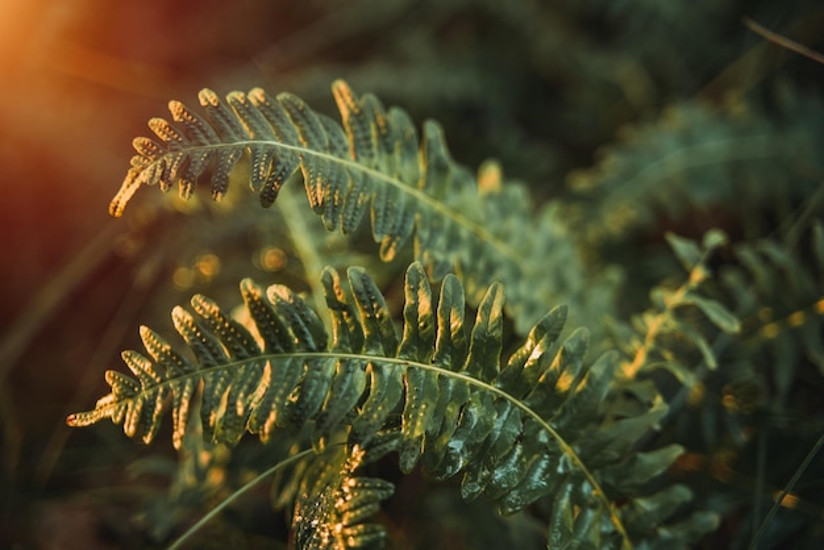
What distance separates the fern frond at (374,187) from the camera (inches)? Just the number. 15.0
